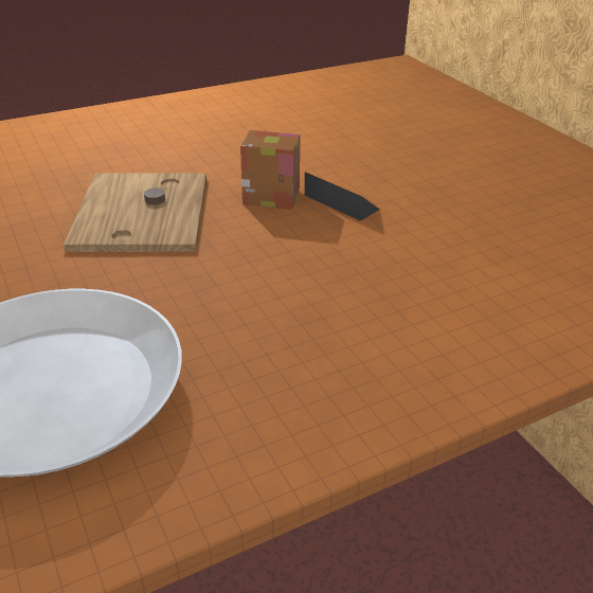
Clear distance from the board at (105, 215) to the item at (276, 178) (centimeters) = 6
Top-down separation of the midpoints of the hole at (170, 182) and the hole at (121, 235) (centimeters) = 16
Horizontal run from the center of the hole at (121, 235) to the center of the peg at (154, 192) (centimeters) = 10
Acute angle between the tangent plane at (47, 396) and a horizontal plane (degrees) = 0
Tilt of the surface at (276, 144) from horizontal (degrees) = 2
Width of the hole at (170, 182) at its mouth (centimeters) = 3
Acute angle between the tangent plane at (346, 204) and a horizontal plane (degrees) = 90
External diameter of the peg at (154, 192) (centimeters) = 3
